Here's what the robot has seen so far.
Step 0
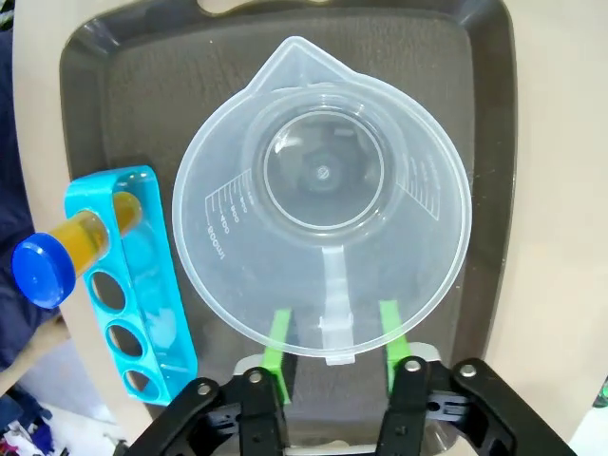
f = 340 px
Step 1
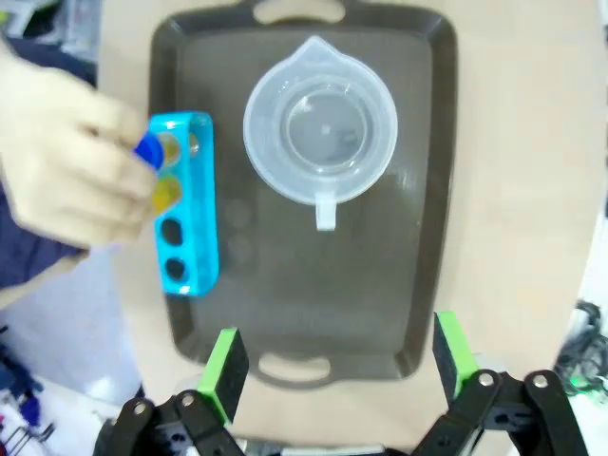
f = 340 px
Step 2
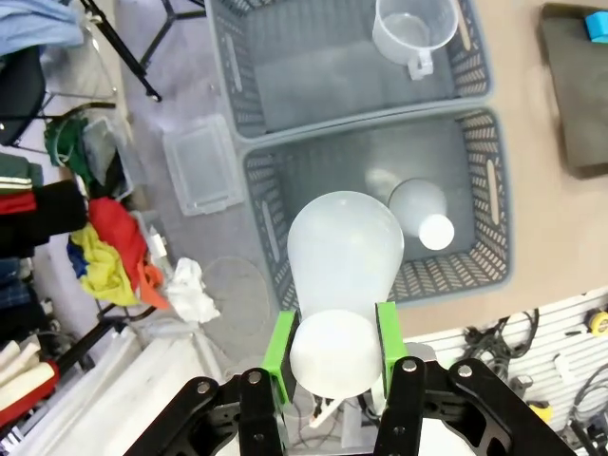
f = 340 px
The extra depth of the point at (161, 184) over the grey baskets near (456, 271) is 103.2 centimeters.
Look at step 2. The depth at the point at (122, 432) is 99.4 centimeters.
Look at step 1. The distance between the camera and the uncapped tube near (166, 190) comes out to 26.5 centimeters.
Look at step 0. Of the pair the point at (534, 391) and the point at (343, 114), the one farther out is the point at (534, 391).
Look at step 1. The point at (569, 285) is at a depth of 34.1 centimeters.
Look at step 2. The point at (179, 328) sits 164.3 centimeters from the camera.
